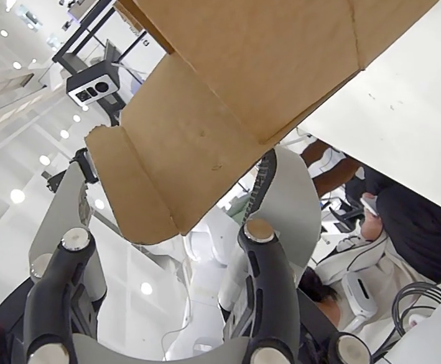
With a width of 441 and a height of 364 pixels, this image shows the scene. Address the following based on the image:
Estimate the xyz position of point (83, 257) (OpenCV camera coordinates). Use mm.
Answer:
(-40, 22, 83)

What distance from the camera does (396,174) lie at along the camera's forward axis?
1.279ft

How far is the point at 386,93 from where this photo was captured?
0.857 feet

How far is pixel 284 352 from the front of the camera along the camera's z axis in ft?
0.216

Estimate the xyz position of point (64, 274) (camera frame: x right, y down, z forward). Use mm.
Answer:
(-43, 26, 77)

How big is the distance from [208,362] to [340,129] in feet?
1.390

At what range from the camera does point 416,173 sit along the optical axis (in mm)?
340

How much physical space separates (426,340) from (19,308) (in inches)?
18.87

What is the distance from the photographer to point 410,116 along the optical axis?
257mm

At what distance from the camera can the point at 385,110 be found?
0.286 meters

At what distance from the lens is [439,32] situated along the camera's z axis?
16.3 centimetres

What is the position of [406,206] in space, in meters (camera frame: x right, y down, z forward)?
(0.508, 0.070, 0.885)

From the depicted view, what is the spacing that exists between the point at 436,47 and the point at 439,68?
16mm

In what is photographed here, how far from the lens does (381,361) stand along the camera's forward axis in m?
0.427

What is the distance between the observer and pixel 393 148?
0.341 m
